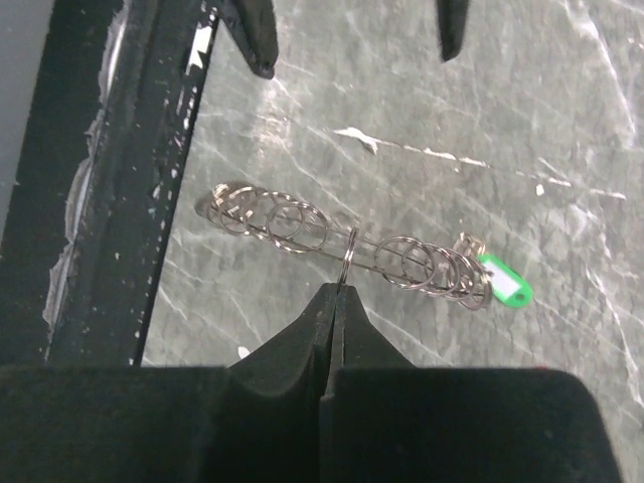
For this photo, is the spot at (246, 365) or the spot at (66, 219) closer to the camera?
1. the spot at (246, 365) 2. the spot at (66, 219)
1. the spot at (246, 365)
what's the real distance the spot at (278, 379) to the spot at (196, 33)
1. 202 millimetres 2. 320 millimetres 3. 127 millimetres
2. 320 millimetres
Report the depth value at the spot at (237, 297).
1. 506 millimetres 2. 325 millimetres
2. 325 millimetres
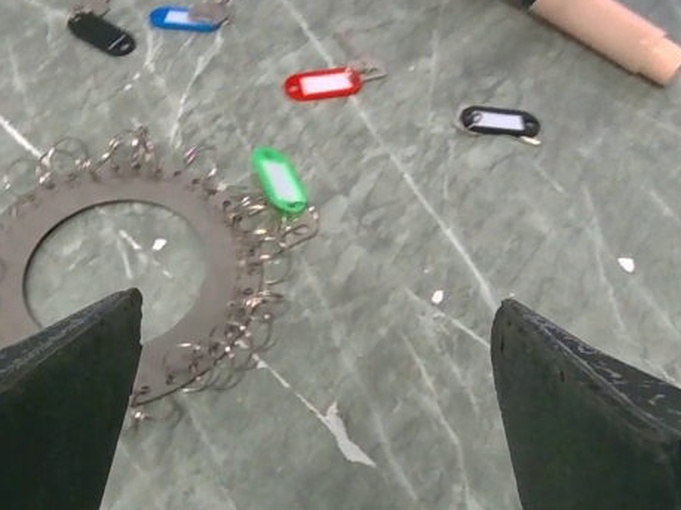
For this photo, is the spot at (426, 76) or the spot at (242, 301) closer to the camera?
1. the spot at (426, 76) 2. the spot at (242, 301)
2. the spot at (242, 301)
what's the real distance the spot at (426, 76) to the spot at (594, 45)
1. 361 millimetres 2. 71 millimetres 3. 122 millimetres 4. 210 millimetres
3. 122 millimetres
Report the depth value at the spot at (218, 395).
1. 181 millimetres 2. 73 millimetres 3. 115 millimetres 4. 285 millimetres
4. 285 millimetres
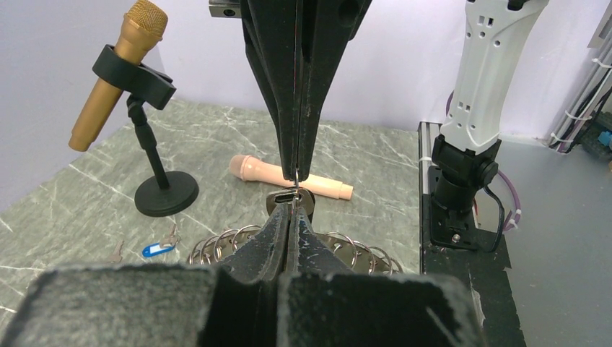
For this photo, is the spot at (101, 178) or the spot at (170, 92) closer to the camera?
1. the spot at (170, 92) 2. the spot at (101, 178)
1. the spot at (170, 92)
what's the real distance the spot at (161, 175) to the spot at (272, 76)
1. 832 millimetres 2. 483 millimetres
2. 483 millimetres
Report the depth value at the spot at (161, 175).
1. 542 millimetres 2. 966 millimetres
1. 542 millimetres
